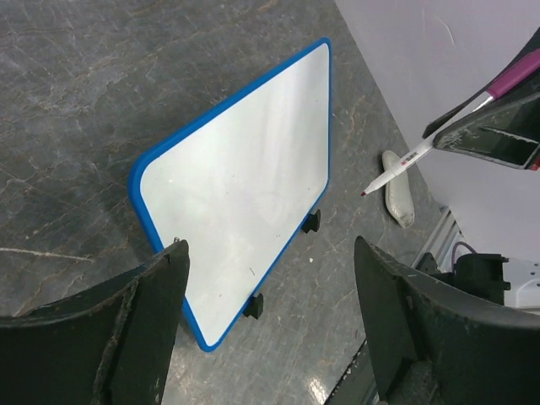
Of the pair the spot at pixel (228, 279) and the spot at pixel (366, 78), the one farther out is the spot at pixel (366, 78).
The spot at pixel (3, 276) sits 0.248m from the camera.
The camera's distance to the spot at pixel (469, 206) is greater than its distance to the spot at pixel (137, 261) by 0.491m.
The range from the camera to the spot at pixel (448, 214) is 0.823m.
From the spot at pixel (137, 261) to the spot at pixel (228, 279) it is 0.090m.
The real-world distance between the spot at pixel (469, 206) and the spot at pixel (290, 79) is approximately 0.685m.
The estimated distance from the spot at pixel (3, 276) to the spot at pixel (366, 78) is 0.727m.
